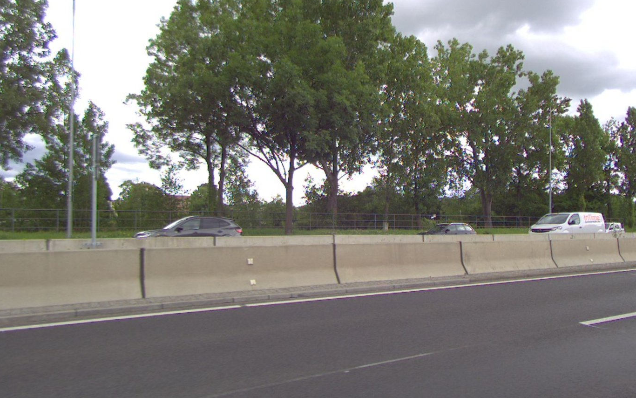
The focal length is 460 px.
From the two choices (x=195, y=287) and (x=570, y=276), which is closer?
(x=195, y=287)

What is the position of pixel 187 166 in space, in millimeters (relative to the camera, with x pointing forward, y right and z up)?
(35479, -9934, 2341)

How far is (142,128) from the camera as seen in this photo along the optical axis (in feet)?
108

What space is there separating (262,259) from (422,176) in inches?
1407

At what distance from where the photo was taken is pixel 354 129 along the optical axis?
2525 cm

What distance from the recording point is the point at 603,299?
763 cm

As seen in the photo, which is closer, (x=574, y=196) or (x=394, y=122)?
(x=394, y=122)

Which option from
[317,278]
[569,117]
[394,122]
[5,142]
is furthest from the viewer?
[569,117]

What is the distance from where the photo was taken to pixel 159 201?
112 feet

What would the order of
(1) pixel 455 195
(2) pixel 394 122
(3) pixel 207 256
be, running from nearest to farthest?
(3) pixel 207 256 < (2) pixel 394 122 < (1) pixel 455 195

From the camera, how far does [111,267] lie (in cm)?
702

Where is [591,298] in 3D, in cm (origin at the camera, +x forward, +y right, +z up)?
(772, 474, -166)

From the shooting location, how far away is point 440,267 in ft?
33.5

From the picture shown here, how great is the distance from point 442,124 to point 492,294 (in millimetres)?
36609

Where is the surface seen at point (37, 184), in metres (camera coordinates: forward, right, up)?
(30.23, -17.96, 0.89)

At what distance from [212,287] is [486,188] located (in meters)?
44.0

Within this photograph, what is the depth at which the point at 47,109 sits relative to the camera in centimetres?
2898

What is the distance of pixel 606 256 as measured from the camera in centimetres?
1367

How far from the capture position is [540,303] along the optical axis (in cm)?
731

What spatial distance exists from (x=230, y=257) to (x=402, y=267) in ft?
12.4

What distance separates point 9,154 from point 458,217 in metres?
41.3

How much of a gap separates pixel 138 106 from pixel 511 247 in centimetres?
2623

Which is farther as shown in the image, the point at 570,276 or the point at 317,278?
the point at 570,276
